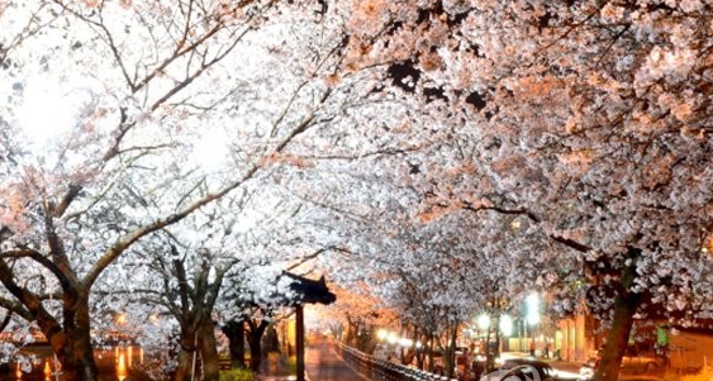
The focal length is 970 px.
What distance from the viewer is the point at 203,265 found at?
69.7 ft

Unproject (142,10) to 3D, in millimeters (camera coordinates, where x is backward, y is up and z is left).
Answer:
(-13699, 2584, 3077)

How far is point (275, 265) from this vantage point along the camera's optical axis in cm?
2601

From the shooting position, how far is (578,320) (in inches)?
2401

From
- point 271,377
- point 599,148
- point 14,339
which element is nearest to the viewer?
point 599,148

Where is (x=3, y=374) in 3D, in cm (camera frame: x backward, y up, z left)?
(-5938, -1135, 2183)

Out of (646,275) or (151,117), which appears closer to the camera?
(151,117)

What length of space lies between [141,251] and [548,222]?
978 cm

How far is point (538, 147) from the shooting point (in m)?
14.6

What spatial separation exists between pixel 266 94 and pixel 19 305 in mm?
5413

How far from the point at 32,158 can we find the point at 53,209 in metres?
0.72

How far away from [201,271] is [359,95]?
6810mm

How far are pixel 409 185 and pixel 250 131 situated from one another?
774 cm

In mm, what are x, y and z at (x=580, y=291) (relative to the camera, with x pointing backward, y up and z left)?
(-23888, -2411, -5349)

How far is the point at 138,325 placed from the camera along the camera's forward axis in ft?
105

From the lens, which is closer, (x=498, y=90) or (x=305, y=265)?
(x=498, y=90)

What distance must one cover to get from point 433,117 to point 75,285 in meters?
10.7

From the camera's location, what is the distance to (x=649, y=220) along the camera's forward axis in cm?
1493

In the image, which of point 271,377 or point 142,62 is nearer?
point 142,62

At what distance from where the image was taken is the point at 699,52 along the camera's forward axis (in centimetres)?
803

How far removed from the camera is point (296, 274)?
32569 millimetres

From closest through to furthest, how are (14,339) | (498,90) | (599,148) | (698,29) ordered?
(698,29), (599,148), (498,90), (14,339)

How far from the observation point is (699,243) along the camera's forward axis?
14505 mm
